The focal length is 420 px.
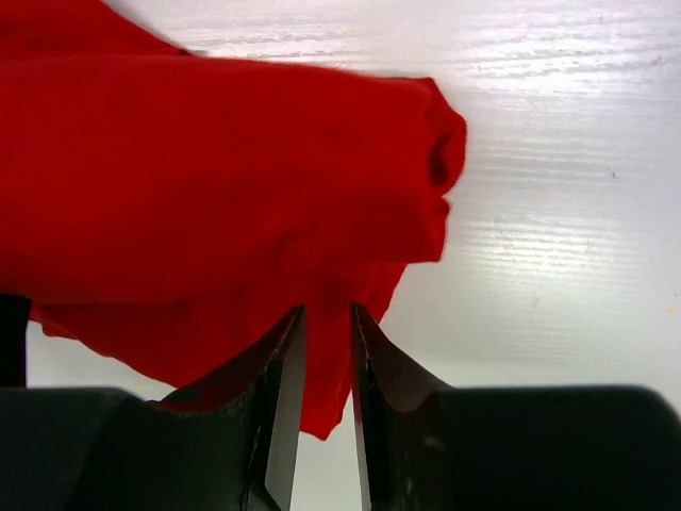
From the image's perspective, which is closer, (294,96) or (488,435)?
(488,435)

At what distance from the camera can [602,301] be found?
0.197m

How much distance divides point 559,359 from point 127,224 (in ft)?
0.681

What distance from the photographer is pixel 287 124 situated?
0.149m

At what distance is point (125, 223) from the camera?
152 mm

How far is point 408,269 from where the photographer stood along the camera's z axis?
203 mm

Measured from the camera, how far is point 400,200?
15.8cm

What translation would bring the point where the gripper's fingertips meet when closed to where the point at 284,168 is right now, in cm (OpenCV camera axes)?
(-1.6, -5.2, 0.3)

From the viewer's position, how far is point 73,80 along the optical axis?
0.485ft

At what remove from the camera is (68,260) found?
153 mm

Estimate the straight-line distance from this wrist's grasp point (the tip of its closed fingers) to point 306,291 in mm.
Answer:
32

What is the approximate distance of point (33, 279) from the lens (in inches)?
6.16

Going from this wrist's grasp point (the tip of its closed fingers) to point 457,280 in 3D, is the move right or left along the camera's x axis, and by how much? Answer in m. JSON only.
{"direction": "right", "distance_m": 0.060}

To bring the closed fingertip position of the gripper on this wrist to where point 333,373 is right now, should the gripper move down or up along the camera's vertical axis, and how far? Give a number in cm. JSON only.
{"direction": "down", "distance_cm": 3.1}

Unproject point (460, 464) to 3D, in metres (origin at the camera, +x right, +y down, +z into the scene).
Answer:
(0.009, 0.016, 0.032)

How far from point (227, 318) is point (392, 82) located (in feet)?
0.383

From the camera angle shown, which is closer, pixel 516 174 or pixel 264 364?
pixel 264 364

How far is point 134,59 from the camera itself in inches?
5.83

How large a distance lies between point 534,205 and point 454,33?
0.260 feet

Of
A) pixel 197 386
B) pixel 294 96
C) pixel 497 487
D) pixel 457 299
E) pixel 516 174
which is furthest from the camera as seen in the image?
pixel 457 299

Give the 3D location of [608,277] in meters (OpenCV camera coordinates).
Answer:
(0.123, 0.009, 0.193)

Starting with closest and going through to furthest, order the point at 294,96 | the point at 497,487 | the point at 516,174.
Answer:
the point at 497,487 → the point at 294,96 → the point at 516,174

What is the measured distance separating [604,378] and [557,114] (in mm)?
136

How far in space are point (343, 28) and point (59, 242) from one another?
0.442ft

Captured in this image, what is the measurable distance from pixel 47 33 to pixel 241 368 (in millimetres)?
168

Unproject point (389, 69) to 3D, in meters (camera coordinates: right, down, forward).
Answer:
(0.019, -0.077, 0.170)
